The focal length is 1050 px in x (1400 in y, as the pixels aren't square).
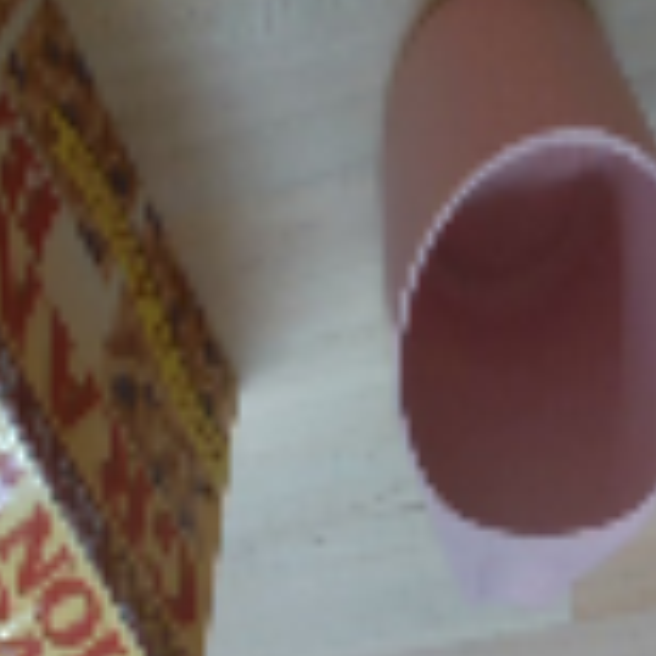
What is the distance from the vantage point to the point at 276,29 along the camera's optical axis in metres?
0.310

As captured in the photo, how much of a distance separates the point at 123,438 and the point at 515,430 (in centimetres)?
10.2

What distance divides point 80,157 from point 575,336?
14.0cm

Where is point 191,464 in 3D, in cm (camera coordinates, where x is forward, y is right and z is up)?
(28.5, -3.7, -2.8)

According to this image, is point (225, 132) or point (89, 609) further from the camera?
point (225, 132)

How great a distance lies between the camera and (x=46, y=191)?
0.853 feet

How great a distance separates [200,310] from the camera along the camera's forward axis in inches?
13.01

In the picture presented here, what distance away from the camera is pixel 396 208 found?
259 millimetres

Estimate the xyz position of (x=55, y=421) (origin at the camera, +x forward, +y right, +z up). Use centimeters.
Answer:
(22.9, -5.9, -1.5)

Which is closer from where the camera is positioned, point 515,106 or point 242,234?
point 515,106

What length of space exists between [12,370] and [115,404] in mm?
39

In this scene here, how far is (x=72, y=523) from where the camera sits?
22.2 cm

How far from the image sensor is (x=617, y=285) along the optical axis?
0.291m

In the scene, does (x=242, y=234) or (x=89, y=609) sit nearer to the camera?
(x=89, y=609)

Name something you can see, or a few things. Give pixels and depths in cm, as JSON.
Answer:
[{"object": "pink cup", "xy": [540, 293], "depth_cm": 31.9}, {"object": "snack box", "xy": [21, 379], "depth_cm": 22.3}]

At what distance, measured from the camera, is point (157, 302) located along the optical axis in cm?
30.0

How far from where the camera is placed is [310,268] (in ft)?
1.098

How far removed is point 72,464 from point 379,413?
141 millimetres
